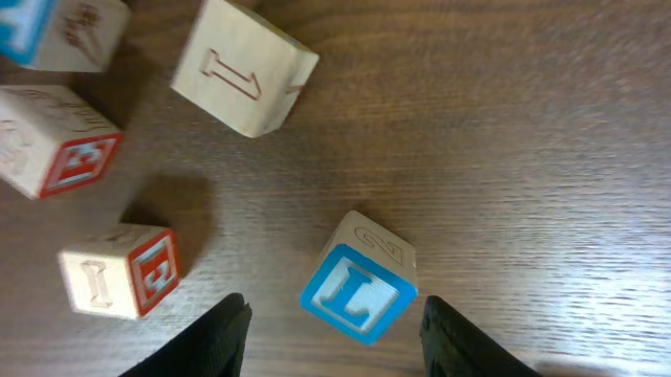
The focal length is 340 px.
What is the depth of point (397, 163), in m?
0.13
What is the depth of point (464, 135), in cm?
12.3
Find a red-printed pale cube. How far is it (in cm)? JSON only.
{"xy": [59, 139], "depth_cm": 11.9}
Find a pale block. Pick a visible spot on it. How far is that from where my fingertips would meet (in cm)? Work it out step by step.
Where the fingertips would meet: pixel (331, 312), depth ≈ 9.5 cm
Pale block: pixel (245, 68), depth ≈ 9.8 cm
Forward = object depth - fingertip depth = 9.8 - 9.5 = 0.3 cm
Right of the fingertips ≈ -2.5 cm
Down from the fingertips ≈ -6.9 cm
Straight-line distance = sqrt(forward^2 + right^2 + down^2) = sqrt(0.3^2 + (-2.5)^2 + (-6.9)^2) = 7.3 cm
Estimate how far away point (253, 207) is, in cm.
14.7
